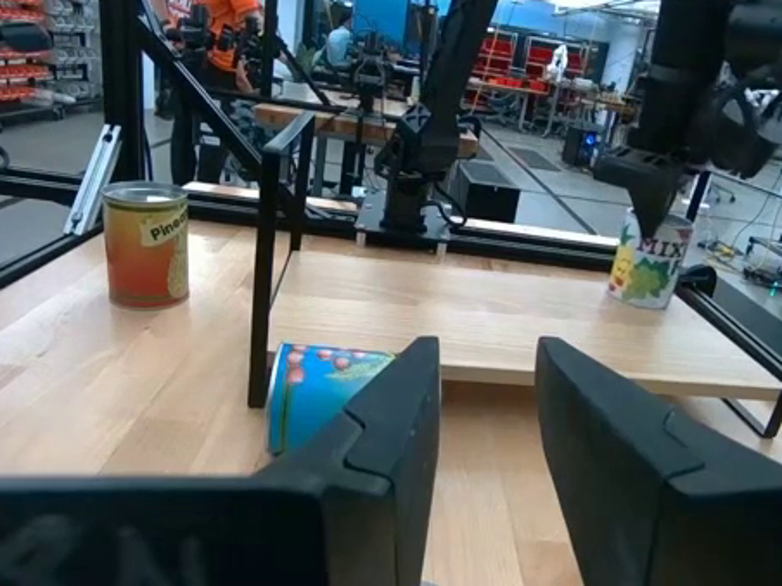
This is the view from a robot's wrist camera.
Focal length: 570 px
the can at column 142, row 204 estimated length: 11.0cm
